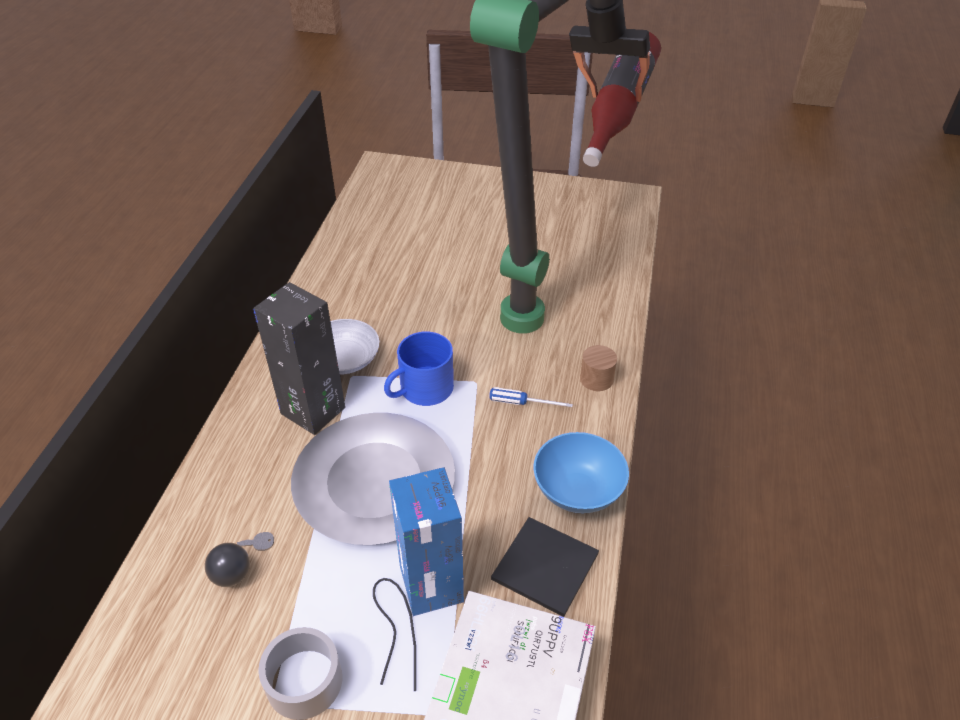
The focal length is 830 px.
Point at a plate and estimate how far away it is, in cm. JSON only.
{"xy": [361, 473], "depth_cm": 121.0}
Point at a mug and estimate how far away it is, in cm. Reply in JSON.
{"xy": [423, 381], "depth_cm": 126.8}
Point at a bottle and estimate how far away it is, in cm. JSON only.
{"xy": [617, 100], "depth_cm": 148.4}
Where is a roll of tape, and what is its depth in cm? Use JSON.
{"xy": [285, 651], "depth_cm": 100.5}
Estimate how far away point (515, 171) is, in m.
1.16
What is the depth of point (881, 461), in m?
2.20
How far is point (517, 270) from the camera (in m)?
1.34
